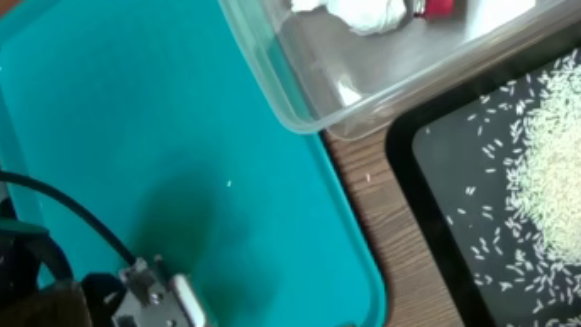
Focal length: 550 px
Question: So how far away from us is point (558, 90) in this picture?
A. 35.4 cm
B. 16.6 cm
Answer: A

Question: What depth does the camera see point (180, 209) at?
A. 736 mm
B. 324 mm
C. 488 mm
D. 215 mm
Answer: C

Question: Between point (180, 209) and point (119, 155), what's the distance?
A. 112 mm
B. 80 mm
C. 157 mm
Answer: B

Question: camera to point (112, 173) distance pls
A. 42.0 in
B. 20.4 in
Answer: B

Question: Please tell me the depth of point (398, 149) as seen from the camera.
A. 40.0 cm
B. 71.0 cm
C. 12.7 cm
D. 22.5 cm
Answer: A

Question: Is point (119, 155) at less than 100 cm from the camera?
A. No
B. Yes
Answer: B

